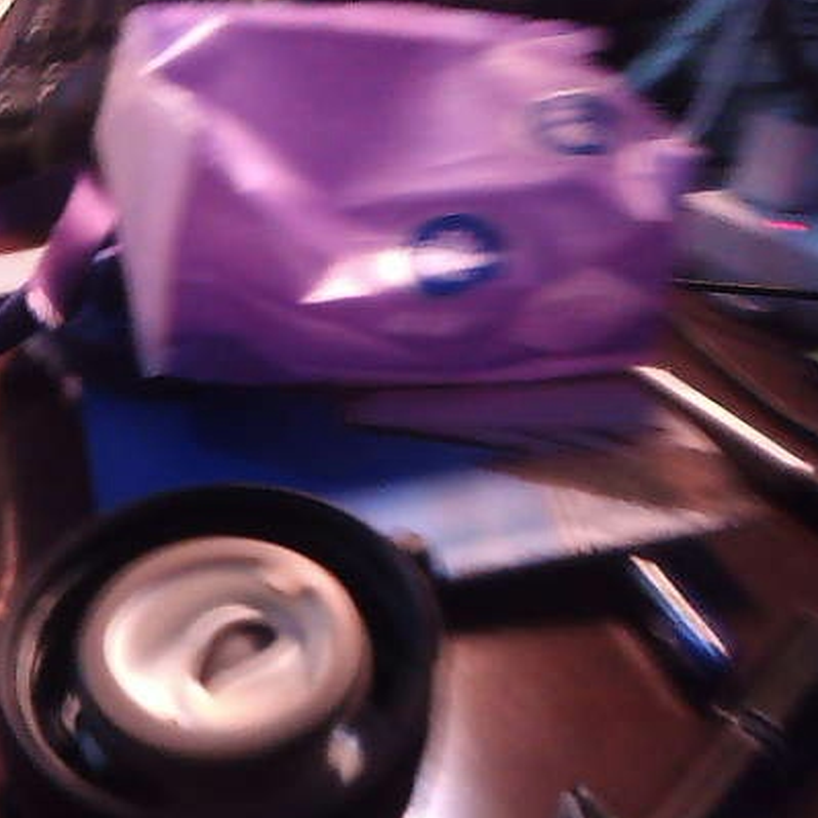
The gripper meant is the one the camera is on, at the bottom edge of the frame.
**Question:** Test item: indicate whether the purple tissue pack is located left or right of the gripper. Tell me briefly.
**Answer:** Right.

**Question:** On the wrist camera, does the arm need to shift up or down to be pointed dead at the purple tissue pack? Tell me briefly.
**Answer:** Looks like up.

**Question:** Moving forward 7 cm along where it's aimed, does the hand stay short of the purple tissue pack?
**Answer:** yes

